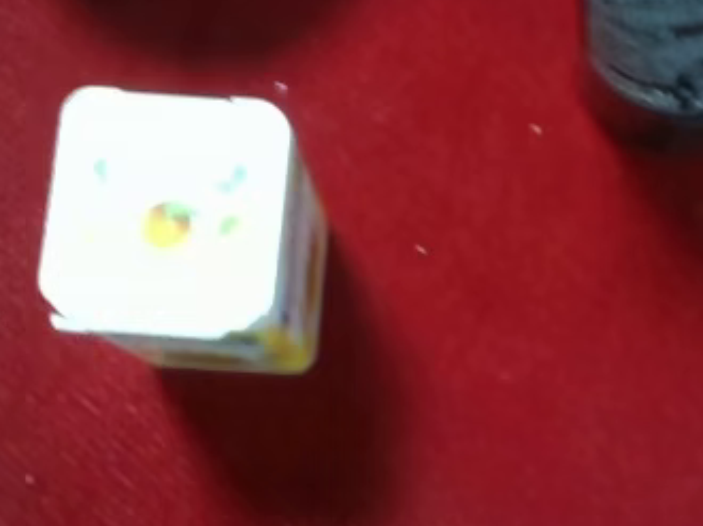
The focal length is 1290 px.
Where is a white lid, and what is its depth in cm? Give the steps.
Pixel: (162, 245)
Opposite edges: (156, 336), (174, 96)
Span in pixels = √((174 − 156)² + (336 − 96)²) = 241 px
True span ≈ 4.4 cm
Distance from the camera = focal length × true span ÷ span in pixels = 1290 × 4.4 ÷ 241 = 23.6 cm
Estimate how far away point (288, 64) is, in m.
0.32
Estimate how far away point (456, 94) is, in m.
0.32
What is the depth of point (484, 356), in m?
0.30
